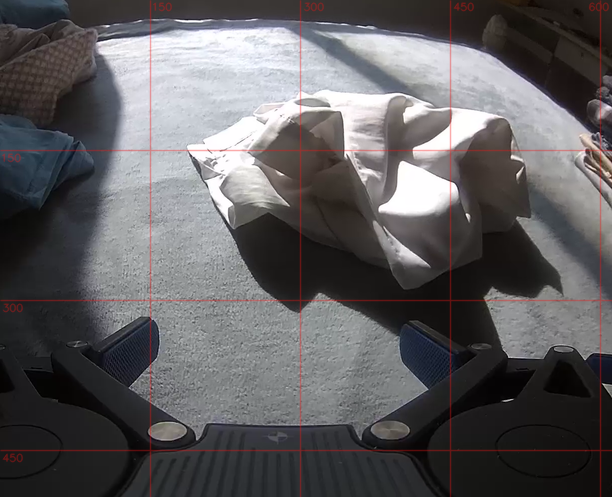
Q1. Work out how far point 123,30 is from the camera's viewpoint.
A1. 0.70 meters

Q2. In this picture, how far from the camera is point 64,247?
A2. 0.29 meters

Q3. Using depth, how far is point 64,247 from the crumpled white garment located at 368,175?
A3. 0.27 meters

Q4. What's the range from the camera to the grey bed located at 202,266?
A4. 0.30 meters

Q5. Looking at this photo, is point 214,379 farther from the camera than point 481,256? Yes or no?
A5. no

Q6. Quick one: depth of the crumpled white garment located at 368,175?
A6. 0.30 meters

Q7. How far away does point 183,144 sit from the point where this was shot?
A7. 0.41 meters

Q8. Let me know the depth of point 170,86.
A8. 0.51 meters

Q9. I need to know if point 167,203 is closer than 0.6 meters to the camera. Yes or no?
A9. yes

